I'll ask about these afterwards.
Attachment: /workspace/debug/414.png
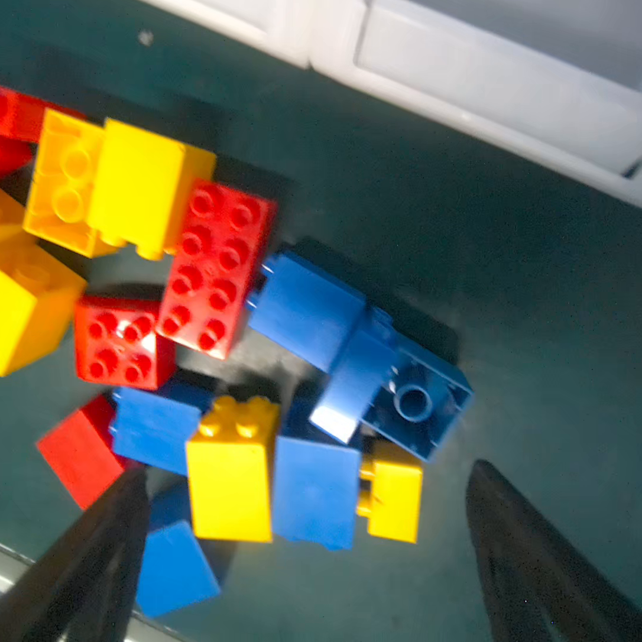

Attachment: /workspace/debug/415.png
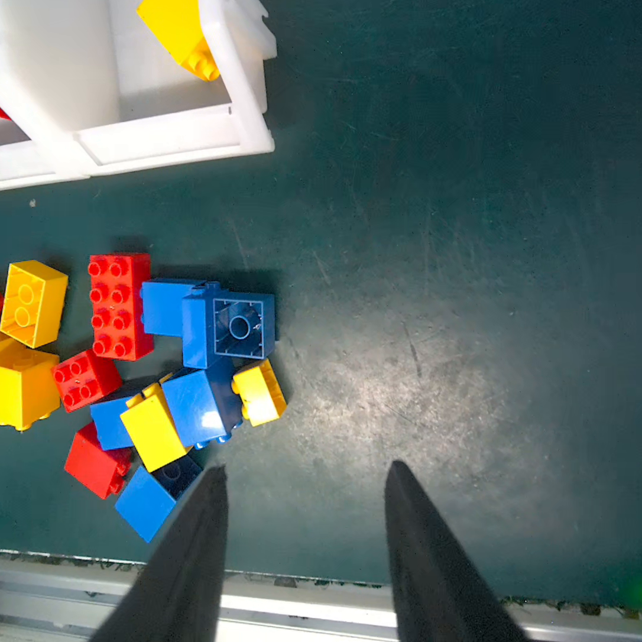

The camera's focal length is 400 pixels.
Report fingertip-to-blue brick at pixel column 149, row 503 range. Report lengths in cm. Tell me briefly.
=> It measures 20.4 centimetres.
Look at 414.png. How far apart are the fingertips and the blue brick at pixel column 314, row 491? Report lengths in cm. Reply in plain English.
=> Around 6.8 centimetres to the blue brick at pixel column 314, row 491.
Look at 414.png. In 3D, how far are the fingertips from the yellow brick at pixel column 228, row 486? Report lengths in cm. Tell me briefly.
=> Looks like 7.6 centimetres.
